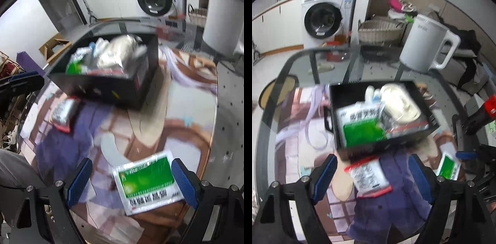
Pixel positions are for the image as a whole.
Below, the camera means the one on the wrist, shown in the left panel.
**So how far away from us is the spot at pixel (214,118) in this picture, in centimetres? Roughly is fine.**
Approx. 14 cm

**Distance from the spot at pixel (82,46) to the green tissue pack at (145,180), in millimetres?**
Approx. 286 mm

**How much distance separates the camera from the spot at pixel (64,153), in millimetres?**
Approx. 182 mm

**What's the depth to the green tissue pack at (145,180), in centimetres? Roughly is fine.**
Approx. 13 cm

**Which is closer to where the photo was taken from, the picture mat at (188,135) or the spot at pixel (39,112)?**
The picture mat at (188,135)

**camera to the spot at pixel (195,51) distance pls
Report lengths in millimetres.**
Approx. 731 mm

